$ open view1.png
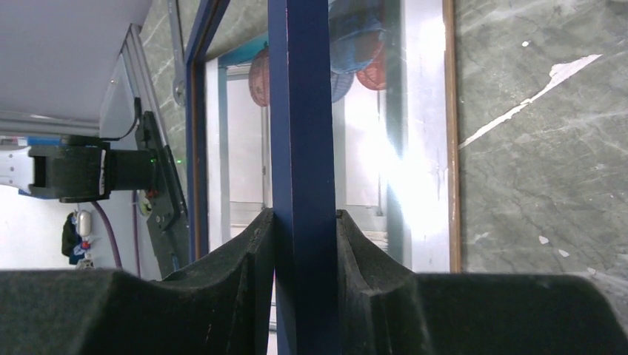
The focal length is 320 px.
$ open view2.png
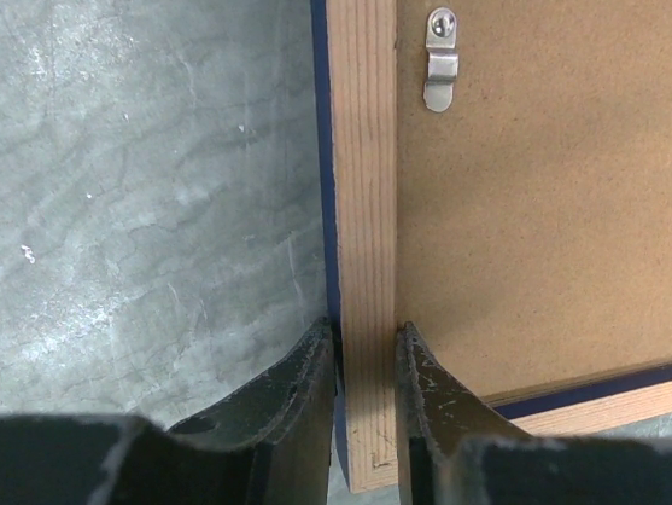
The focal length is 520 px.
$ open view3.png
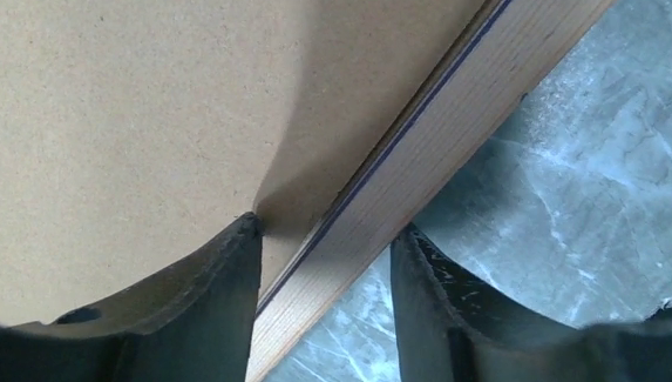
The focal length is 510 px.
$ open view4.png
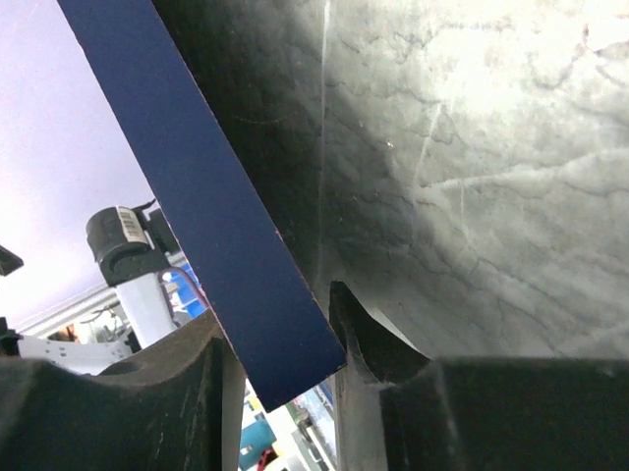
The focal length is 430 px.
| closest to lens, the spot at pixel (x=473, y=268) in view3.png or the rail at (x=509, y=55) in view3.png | The rail at (x=509, y=55) in view3.png. |
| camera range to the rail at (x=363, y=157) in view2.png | 12.1 centimeters. |
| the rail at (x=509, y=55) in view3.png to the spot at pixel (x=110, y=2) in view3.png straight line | 9.6 centimeters. |
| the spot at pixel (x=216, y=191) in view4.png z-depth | 9.5 centimeters. |
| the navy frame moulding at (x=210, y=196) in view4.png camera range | 9.4 centimeters. |
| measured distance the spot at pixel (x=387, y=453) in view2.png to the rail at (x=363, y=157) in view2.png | 8.7 centimeters. |
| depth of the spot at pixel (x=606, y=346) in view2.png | 17.1 centimeters. |
